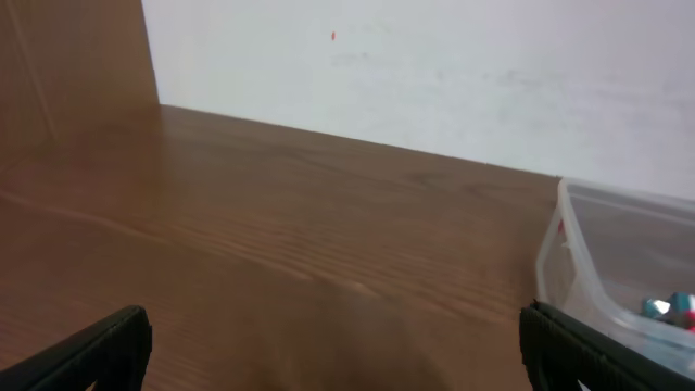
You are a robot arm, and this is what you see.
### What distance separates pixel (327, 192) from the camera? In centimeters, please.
Depth: 47.4 cm.

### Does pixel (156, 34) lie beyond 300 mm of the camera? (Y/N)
Y

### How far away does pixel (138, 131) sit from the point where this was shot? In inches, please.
It's roughly 23.2 in from the lens.

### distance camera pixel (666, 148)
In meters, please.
Its depth is about 0.523 m.

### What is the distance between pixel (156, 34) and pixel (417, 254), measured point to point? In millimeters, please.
618 mm or so.

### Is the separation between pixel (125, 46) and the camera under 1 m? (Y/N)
Y

